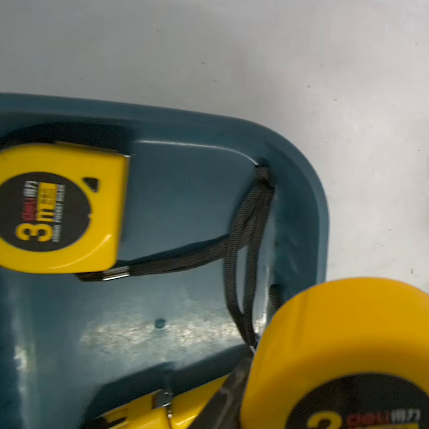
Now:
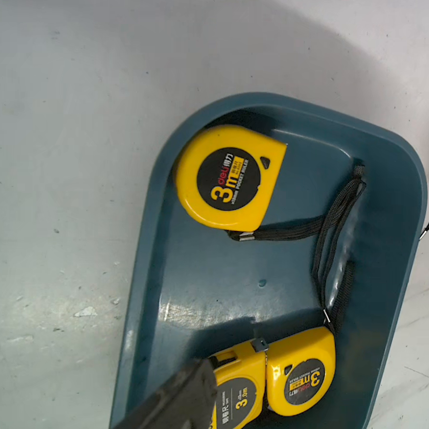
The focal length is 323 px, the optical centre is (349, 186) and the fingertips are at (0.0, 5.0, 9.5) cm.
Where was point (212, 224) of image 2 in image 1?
[34, 270]
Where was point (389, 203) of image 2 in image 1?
[298, 215]
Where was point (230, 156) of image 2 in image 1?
[33, 183]
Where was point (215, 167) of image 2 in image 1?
[12, 200]
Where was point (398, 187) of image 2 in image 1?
[300, 195]
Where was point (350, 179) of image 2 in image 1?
[253, 185]
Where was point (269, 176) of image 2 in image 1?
[105, 200]
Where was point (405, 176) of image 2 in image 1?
[301, 183]
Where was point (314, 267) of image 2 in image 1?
[230, 296]
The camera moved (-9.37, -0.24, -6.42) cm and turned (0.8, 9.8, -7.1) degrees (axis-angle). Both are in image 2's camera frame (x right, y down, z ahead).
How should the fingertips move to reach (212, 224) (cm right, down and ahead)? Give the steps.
Match in image 1: (34, 270)
Lens distortion: small
Corrected for the turn = (34, 270) rotated by (-0.8, -9.8, 7.1) degrees = (-110, 242)
Parallax in x = -110 - 212 = -322 px
Pixels from centre = -110 - 349 = -459 px
Depth = (focal length × move right - pixels from centre × move ahead) / parallax = (323 × (-9.37) - (-459) × (-6.42)) / (-322) = (-3026.51 - 2946.78) / (-322) = -5973.29 / (-322) = 18.6 cm
Right of the camera ≈ -7.9 cm
Down from the camera ≈ 2.0 cm
Offset = (right, down, depth) - fingertips = (-7.9, 2.0, 18.6) - (0.0, 5.0, 9.5) = (-7.9, -3.0, 9.1) cm
Would the fingertips close on that exact spot? no
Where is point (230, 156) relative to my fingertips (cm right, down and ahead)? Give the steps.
Match in image 1: (33, 183)
Lens distortion: small
Corrected for the turn = (33, 183) rotated by (-0.8, -9.8, 7.1) degrees = (-94, 136)
Parallax in x = -94 - 230 = -324 px
Pixels from centre = -94 - 349 = -443 px
Depth = (focal length × move right - pixels from centre × move ahead) / parallax = (323 × (-9.37) - (-443) × (-6.42)) / (-324) = (-3026.51 - 2844.06) / (-324) = -5870.57 / (-324) = 18.1 cm
Right of the camera = (x - centre x) × depth / focal length = (230 - 349) × 18.1 / 323 = -6.7 cm
Down from the camera = (y - centre y) × depth / focal length = (156 - 186) × 18.1 / 323 = -1.7 cm
Offset = (right, down, depth) - fingertips = (-6.7, -1.7, 18.1) - (0.0, 5.0, 9.5) = (-6.7, -6.7, 8.6) cm
Would the fingertips close on that exact spot? no
